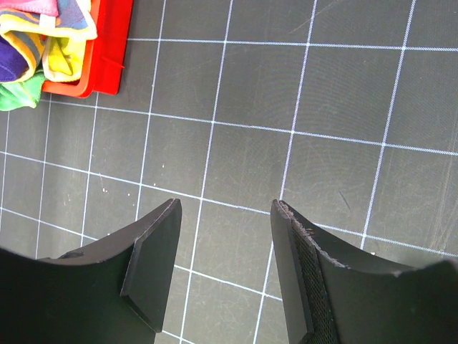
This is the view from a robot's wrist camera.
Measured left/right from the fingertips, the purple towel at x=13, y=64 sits 280 millimeters left.
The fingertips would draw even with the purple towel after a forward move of 254 millimeters.
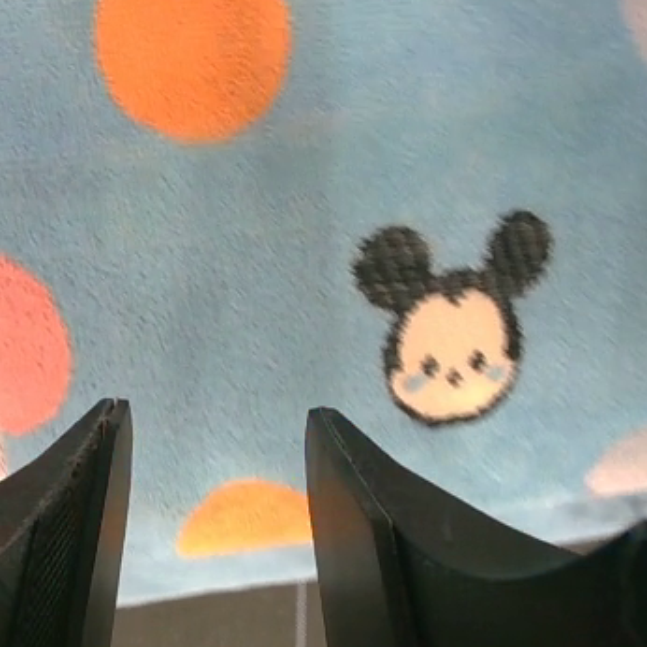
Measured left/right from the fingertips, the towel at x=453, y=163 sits 58 millimeters right.
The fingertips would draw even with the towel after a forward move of 66 millimeters.
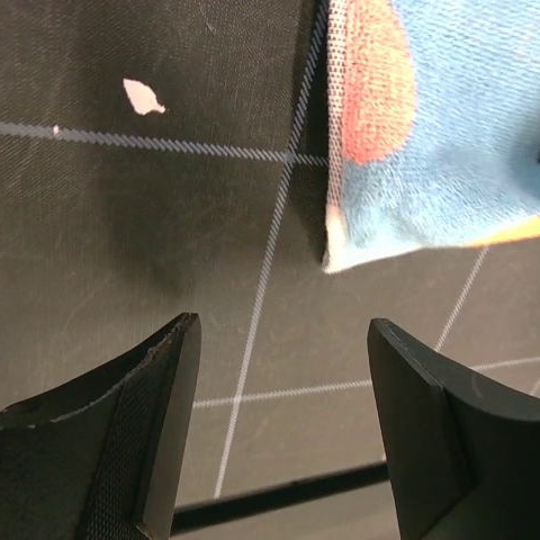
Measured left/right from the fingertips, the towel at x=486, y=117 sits 72 millimeters right.
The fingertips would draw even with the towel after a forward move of 60 millimeters.
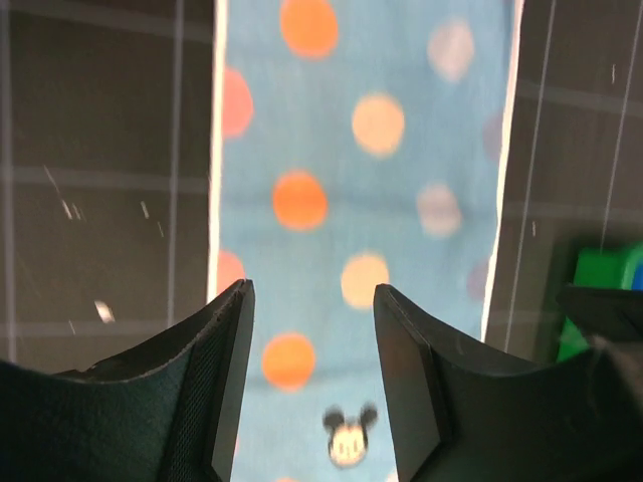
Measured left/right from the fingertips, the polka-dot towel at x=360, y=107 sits 35 millimeters right.
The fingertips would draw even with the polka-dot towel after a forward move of 203 millimeters.
